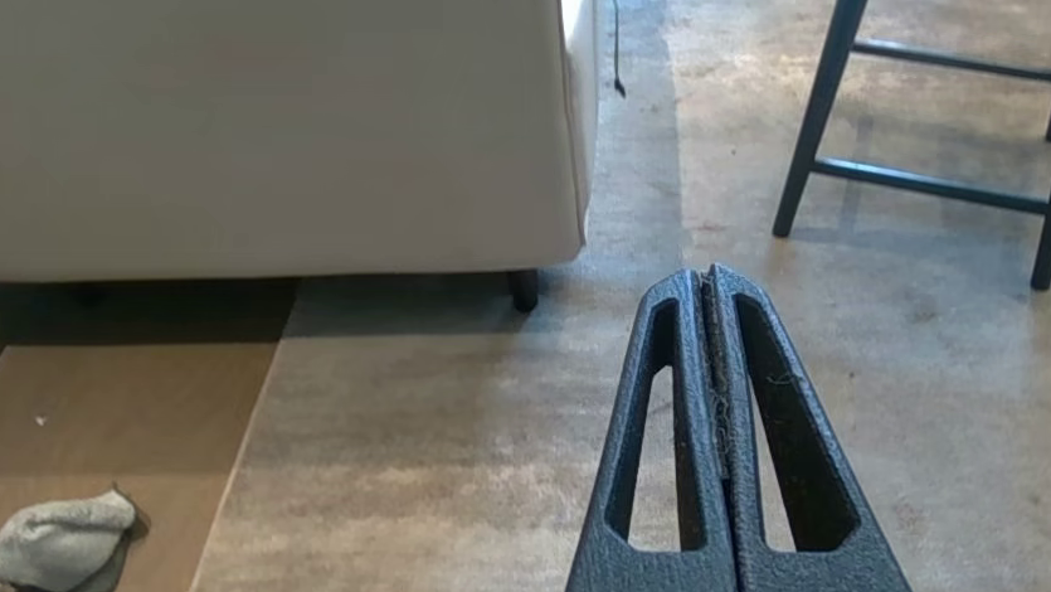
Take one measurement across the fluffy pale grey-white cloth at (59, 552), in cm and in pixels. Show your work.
Actual span ≈ 9.8 cm
Edge pixels: (50, 501), (66, 589)
Apparent span = √((66 - 50)² + (589 - 501)²) = 89 px
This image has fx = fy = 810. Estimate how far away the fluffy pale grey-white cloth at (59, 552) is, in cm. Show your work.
Depth = focal length · actual span / apparent span = 810 · 9.8 / 89 = 89.2 cm
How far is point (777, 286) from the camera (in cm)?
114.1
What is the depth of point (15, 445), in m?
1.023
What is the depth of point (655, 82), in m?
1.482
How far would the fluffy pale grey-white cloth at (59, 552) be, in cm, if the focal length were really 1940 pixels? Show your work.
Depth = focal length · actual span / apparent span = 1940 · 9.8 / 89 = 213.6 cm
